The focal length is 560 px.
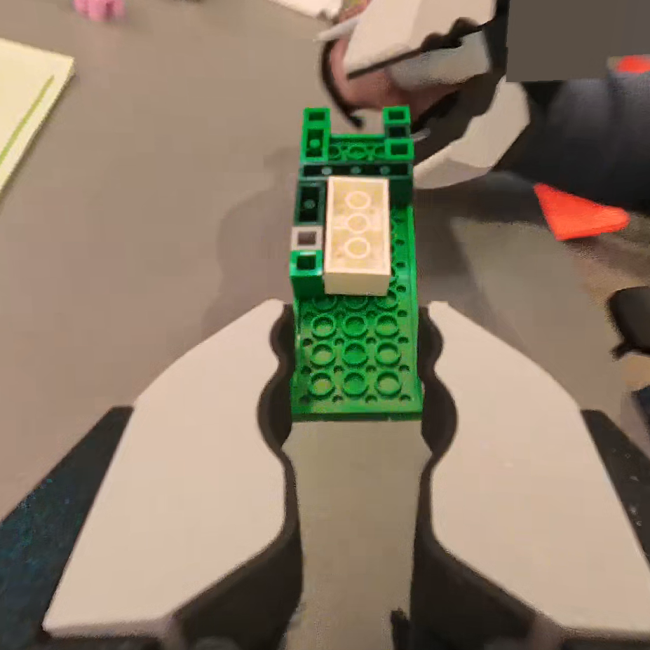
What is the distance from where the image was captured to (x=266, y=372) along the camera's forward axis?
0.336 ft

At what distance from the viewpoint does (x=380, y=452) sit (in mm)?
224

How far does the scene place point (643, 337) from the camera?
461 mm

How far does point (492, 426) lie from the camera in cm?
8.8

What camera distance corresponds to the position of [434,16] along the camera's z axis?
19.7cm

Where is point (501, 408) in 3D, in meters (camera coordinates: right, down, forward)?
(0.030, 0.014, 0.092)

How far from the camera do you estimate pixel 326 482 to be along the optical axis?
20.7cm

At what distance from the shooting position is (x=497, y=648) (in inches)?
2.26

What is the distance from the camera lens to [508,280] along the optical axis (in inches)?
13.32

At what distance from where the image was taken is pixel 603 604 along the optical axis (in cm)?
6.2
